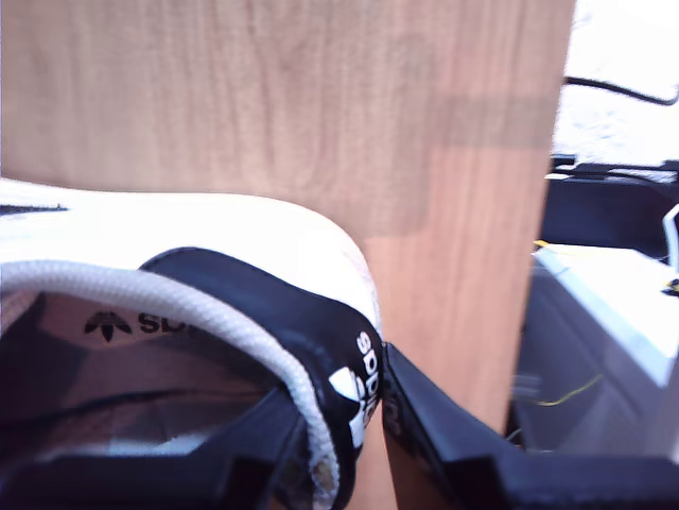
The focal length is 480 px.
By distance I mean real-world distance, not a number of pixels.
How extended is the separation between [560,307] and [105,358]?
638 millimetres

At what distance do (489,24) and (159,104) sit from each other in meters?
0.116

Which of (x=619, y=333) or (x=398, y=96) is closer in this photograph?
(x=398, y=96)

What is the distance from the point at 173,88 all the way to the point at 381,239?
9.2cm

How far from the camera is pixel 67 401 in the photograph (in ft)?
0.542

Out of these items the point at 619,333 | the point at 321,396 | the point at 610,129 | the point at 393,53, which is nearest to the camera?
the point at 321,396

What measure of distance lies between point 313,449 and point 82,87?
0.152 m

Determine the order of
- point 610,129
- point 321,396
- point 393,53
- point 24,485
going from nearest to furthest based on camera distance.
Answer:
point 24,485 → point 321,396 → point 393,53 → point 610,129

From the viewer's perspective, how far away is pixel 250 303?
0.115 metres

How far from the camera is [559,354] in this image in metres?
0.691

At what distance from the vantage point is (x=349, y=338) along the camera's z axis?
0.379 ft

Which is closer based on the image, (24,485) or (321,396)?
(24,485)

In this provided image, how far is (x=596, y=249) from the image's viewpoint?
78.0cm

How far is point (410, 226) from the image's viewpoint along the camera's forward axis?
182 millimetres

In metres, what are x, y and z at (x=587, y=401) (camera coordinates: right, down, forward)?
(0.295, 0.179, 0.594)

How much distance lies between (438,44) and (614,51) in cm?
84.9

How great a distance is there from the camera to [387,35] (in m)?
0.161

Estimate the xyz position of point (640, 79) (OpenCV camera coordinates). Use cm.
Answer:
(51.5, -30.7, 84.8)

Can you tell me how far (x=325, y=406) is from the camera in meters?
0.098

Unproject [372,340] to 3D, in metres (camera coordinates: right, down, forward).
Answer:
(0.007, 0.022, 0.123)

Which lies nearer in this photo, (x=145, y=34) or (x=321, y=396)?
(x=321, y=396)

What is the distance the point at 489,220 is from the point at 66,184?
161 millimetres

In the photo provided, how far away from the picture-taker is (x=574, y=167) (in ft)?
2.755
